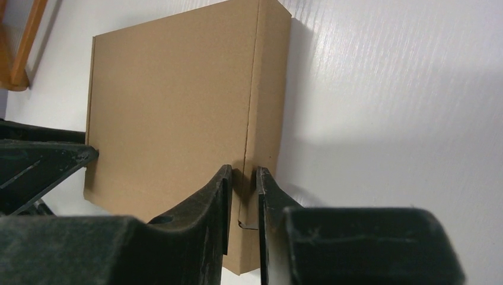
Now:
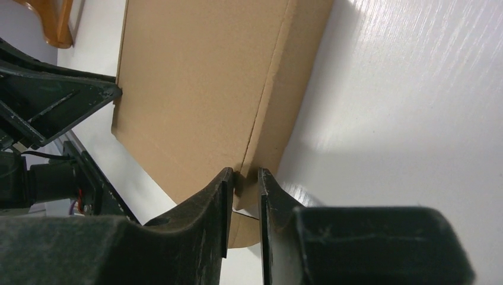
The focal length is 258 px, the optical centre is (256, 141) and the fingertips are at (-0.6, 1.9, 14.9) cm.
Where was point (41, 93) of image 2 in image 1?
[3, 163]
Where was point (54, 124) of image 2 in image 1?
[17, 196]
